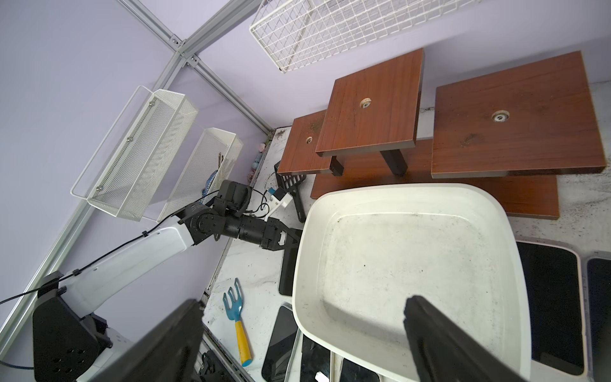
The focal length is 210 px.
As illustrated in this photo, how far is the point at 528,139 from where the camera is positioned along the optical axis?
0.256m

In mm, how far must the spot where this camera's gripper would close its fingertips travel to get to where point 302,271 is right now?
408

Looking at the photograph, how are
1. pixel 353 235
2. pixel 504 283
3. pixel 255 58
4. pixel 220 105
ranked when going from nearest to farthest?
1. pixel 504 283
2. pixel 353 235
3. pixel 255 58
4. pixel 220 105

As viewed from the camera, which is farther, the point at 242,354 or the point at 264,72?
the point at 264,72

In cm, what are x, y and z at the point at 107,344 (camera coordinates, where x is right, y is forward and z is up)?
(-32.7, 35.9, -24.5)

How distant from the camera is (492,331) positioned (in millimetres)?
320

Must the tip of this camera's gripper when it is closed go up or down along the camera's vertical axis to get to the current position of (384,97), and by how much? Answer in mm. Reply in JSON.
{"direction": "up", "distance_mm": 176}

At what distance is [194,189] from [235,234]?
32.0cm

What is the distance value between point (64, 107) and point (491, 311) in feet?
3.146

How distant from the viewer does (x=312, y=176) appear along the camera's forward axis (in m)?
0.682

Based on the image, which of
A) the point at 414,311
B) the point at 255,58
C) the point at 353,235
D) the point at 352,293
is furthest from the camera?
the point at 255,58

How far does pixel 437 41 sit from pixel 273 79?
0.432 metres

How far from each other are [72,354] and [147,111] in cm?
53.6

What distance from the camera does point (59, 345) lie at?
1.018 ft

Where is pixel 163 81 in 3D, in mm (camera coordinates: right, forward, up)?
(-420, 647, 300)

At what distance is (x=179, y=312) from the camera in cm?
8.5

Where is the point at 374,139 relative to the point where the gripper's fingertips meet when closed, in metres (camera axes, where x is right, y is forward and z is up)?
(0.101, 0.205, 0.114)

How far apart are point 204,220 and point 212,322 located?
0.430 m

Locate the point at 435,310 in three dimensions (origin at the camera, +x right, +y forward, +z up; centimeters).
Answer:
(4.9, 7.8, -4.1)

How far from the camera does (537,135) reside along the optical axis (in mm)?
252

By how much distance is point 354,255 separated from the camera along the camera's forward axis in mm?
493

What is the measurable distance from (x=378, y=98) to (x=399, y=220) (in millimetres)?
256

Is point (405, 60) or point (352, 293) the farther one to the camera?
point (352, 293)

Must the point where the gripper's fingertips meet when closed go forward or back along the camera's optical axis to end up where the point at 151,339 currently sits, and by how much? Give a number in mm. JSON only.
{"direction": "back", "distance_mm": 23}

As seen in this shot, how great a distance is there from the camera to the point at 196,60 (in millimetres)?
696

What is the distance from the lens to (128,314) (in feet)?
2.083

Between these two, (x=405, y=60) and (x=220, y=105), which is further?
(x=220, y=105)
